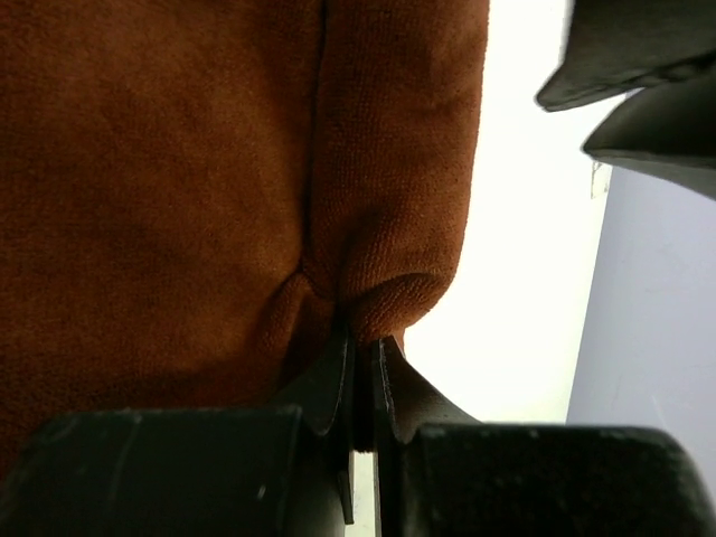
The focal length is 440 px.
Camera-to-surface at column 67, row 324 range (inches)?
about 3.6 inches
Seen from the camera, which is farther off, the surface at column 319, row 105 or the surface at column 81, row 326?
the surface at column 319, row 105
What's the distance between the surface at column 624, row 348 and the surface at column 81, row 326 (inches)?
about 23.5 inches
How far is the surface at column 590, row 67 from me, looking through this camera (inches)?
about 2.4 inches
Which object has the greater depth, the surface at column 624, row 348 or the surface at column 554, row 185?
the surface at column 624, row 348
